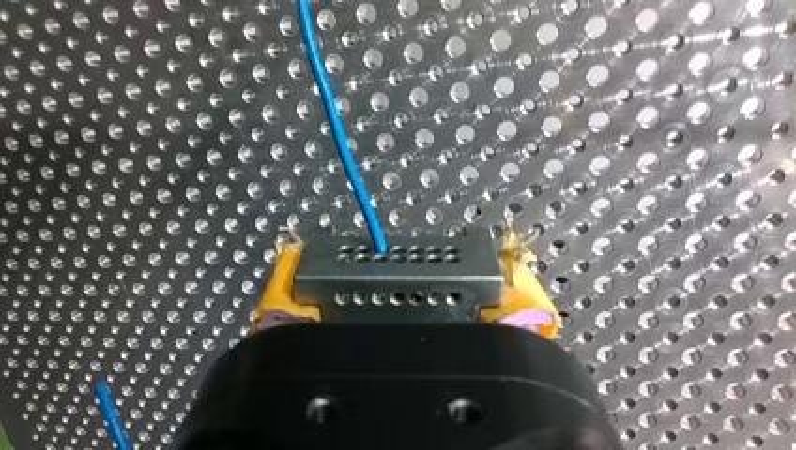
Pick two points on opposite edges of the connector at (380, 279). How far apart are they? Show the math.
Actual size ≈ 4.5 cm
Endpoints: (293, 285), (499, 272)
Size in pixels = sqrt((499 - 293)^2 + (285 - 272)^2) = 206 px
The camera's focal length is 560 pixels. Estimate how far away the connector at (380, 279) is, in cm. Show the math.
Distance = focal length * actual size / size in pixels = 560 * 4.5 / 206 = 12.2 cm
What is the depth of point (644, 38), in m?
0.24
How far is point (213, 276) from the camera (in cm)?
34.6
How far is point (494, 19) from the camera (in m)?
0.25
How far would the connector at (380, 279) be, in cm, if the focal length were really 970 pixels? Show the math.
Distance = focal length * actual size / size in pixels = 970 * 4.5 / 206 = 21.2 cm
